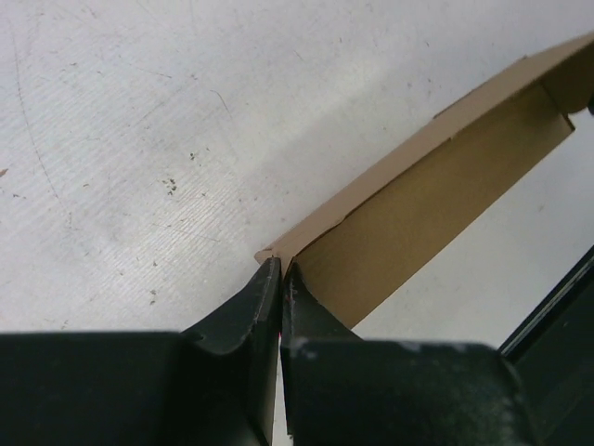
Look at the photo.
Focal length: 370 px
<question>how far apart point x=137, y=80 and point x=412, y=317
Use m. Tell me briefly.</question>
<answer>A straight line from point x=137, y=80 to point x=412, y=317 would be 0.268 m long.</answer>
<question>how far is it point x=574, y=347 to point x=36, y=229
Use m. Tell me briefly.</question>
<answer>Point x=36, y=229 lies at a distance from point x=574, y=347 of about 0.424 m.</answer>
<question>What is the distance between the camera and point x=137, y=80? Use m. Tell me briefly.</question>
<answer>Looking through the camera, point x=137, y=80 is about 0.257 m away.</answer>
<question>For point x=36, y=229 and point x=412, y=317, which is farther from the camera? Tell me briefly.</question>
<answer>Measured from the camera, the farther of point x=36, y=229 and point x=412, y=317 is point x=412, y=317.</answer>
